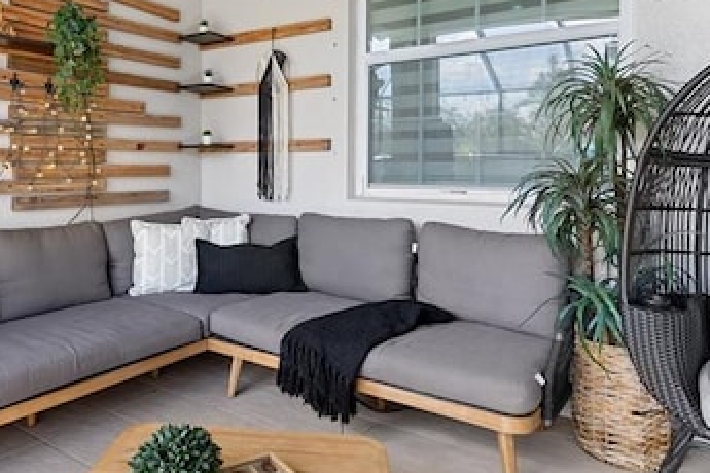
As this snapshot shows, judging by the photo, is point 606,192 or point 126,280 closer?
point 606,192

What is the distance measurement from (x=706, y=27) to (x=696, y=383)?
1.42 metres

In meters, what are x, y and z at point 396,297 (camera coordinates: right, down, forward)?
(0.18, 0.28, 3.04)

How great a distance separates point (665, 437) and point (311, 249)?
168cm

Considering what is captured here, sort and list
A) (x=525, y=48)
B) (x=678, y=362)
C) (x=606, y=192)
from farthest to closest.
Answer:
(x=525, y=48), (x=606, y=192), (x=678, y=362)

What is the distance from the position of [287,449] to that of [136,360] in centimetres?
105

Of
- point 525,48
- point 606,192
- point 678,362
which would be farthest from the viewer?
point 525,48

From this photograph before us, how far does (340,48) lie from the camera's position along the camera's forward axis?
344 cm

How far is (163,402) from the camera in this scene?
2.82 meters

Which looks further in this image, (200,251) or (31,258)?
(200,251)

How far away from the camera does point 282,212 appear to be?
3.74m

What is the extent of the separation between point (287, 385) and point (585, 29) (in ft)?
6.87

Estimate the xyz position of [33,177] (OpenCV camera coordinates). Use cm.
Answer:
(-169, -30, 293)

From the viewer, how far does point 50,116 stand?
2.99 metres

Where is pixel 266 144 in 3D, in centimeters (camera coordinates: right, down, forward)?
(-57, -58, 373)

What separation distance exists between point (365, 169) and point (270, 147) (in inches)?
24.9

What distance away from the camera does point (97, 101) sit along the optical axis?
325cm

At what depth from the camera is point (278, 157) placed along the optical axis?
3.72 m

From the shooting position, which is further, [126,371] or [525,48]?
[525,48]

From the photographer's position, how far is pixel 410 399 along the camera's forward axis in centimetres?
239

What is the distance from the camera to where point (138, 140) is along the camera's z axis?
355 centimetres

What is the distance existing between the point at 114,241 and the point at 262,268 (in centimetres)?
80

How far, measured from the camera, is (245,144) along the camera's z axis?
381cm
